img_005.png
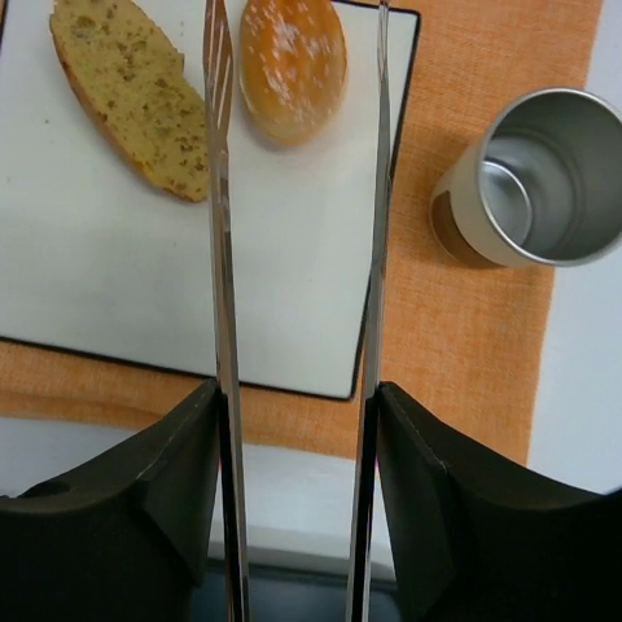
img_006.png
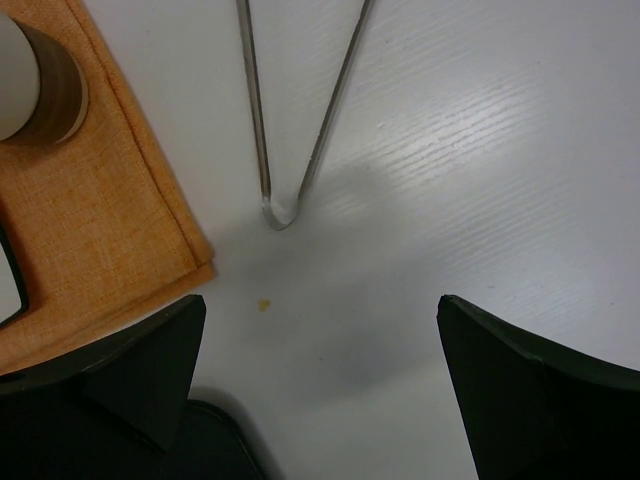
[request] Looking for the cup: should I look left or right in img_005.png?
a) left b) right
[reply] b
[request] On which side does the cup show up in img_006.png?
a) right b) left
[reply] b
